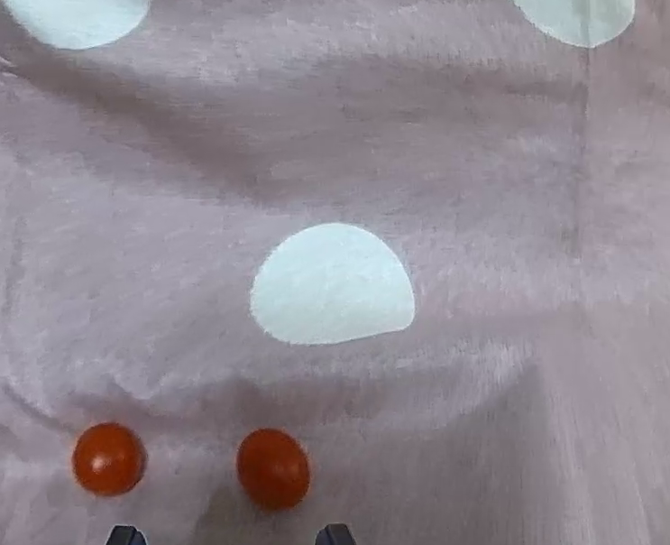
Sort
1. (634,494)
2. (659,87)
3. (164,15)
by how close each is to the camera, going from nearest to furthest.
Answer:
1. (634,494)
2. (164,15)
3. (659,87)

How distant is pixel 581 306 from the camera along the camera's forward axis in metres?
0.236

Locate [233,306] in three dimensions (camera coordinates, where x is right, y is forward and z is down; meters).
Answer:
(-0.041, 0.224, 0.014)

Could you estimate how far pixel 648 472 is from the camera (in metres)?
0.169

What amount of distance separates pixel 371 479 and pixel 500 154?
5.73 inches

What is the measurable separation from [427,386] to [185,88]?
0.147 m

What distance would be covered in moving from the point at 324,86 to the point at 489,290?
0.358 ft

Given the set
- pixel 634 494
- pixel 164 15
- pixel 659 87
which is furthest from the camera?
pixel 659 87

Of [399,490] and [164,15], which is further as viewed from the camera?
[164,15]

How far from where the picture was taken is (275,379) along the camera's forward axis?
19.7cm

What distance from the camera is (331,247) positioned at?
24.2 cm

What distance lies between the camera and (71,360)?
0.672ft

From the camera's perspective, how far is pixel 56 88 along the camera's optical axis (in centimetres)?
21.3

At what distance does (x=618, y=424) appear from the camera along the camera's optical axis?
0.174 m

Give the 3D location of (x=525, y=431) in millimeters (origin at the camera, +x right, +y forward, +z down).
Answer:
(61, 164, 47)

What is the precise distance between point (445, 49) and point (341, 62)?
42 millimetres

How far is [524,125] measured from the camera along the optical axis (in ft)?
0.742

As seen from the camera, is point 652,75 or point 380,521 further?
point 652,75

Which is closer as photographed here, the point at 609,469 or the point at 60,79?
the point at 609,469

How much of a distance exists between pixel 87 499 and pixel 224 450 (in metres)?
0.063

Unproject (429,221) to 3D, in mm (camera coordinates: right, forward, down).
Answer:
(42, 243, -23)

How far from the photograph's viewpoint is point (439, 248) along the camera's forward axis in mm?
244

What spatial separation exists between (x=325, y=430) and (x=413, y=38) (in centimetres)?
15.5
